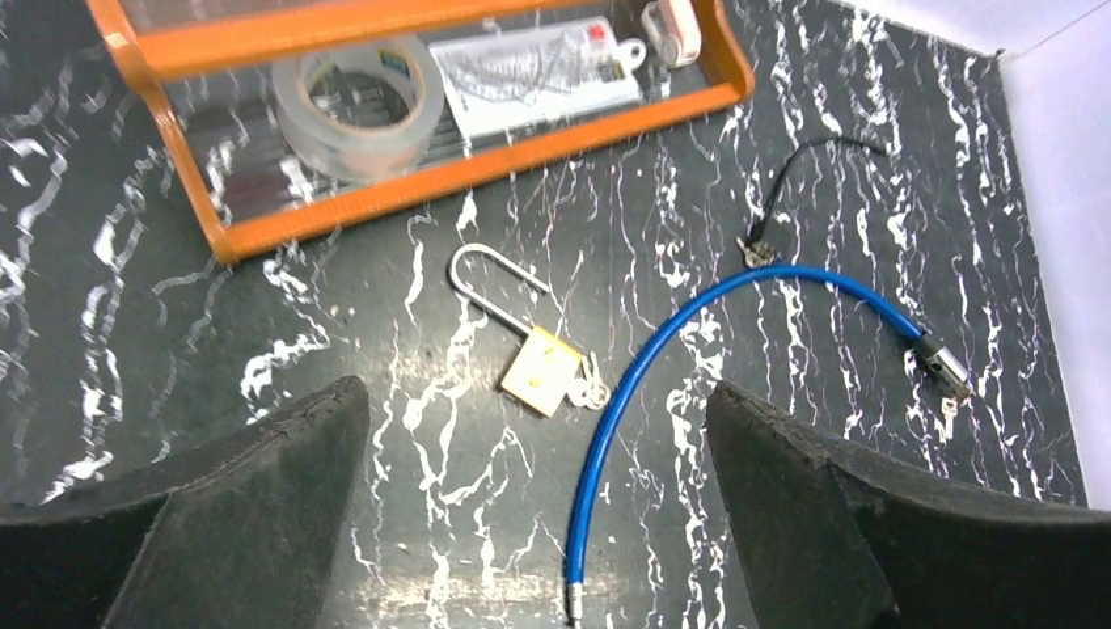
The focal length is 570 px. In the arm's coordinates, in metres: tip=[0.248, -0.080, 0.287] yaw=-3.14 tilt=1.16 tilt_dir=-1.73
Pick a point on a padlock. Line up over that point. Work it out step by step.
Padlock: at (541, 372)
Going straight down, the gripper lands at: (404, 436)
Error right in the image: about 0.097 m
Error up in the image: about 0.049 m
Image right, in the arm's axes = (cos(yaw), sin(yaw)) = (cos(-3.14), sin(-3.14)) = (-1.000, -0.002)
Image up, in the arm's axes = (-sin(yaw), cos(yaw)) = (0.002, -1.000)
Move = error right * image right + error up * image up = 0.097 * (-1.000, -0.002) + 0.049 * (0.002, -1.000) = (-0.097, -0.049) m
Goal = tip + move = (0.248, -0.080) + (-0.097, -0.049) = (0.151, -0.129) m
Distance to move = sqrt((-0.097)^2 + (-0.049)^2) = 0.109 m
Lined up to begin with (within 0.02 m)? 0.109 >= 0.02, so no
